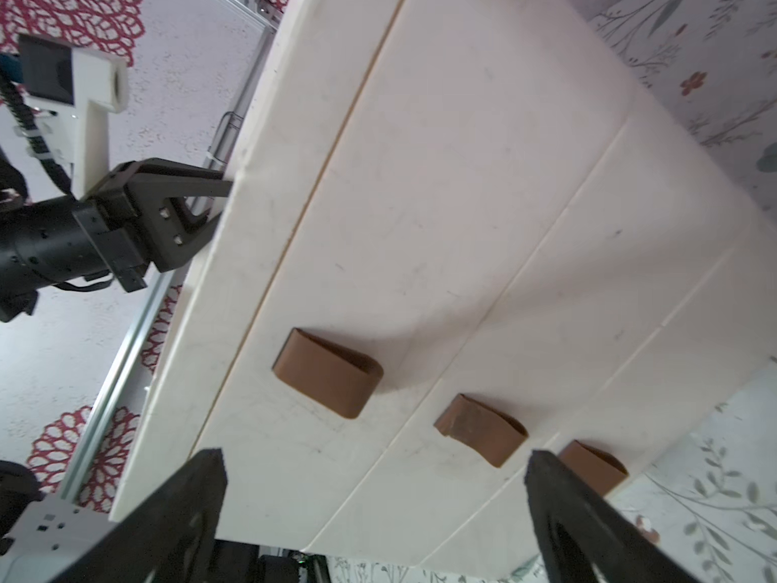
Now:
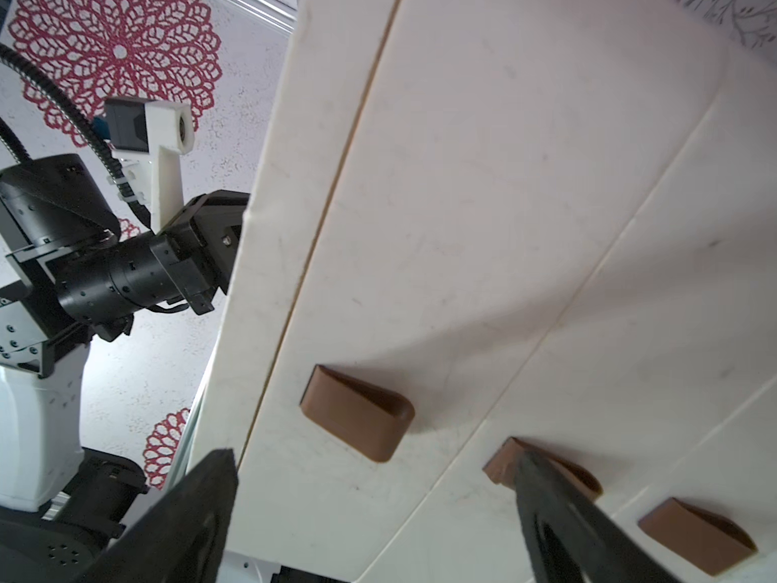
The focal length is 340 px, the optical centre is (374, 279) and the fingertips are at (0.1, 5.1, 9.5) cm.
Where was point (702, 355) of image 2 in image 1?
[603, 321]
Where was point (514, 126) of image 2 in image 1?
[487, 121]
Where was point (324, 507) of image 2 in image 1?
[283, 474]
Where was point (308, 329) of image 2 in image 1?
[290, 292]
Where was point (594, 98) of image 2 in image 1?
[547, 107]
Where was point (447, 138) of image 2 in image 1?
[433, 124]
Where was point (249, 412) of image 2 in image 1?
[219, 377]
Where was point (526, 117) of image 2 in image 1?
[496, 115]
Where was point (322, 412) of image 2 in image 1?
[295, 374]
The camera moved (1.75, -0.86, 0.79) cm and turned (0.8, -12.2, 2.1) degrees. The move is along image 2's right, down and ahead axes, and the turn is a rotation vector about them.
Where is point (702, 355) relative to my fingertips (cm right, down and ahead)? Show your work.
Match in image 1: (603, 321)
Lens distortion: small
With the camera's turn undone = (603, 321) rotated by (-0.8, 12.2, -2.1) degrees = (731, 323)
Disparity in y = 323 − 355 = -32 px
Pixels from centre = 323 − 279 = 44 px
Depth = (focal length × move down − pixels from centre × move ahead) ÷ disparity = (340 × (-0.86) − 44 × 0.79) ÷ (-32) = (-292.4 − 34.76) ÷ (-32) = -327.16 ÷ (-32) = 10.2 cm
Right of the camera = (x − centre x) × depth ÷ focal length = (702 − 374) × 10.2 ÷ 340 = 9.8 cm
Down from the camera = (y − centre y) × depth ÷ focal length = (355 − 279) × 10.2 ÷ 340 = 2.3 cm
Offset = (right, down, depth) − fingertips = (9.8, 2.3, 10.2) − (0.1, 5.1, 9.5) = (9.7, -2.8, 0.7) cm
Between the fingers? no
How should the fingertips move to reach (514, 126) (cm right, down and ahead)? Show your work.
Match in image 1: (487, 121)
Lens distortion: small
With the camera's turn undone = (487, 121) rotated by (-0.8, 12.2, -2.1) degrees = (567, 106)
Disparity in x = 567 − 514 = 53 px
Pixels from centre = 567 − 374 = 193 px
Depth = (focal length × move right − pixels from centre × move ahead) ÷ disparity = (340 × 1.75 − 193 × 0.79) ÷ 53 = (595 − 152.47) ÷ 53 = 442.53 ÷ 53 = 8.3 cm
Right of the camera ≈ 3.5 cm
Down from the camera ≈ -3.5 cm
Offset = (right, down, depth) − fingertips = (3.5, -3.5, 8.3) − (0.1, 5.1, 9.5) = (3.4, -8.6, -1.2) cm
Between the fingers? no
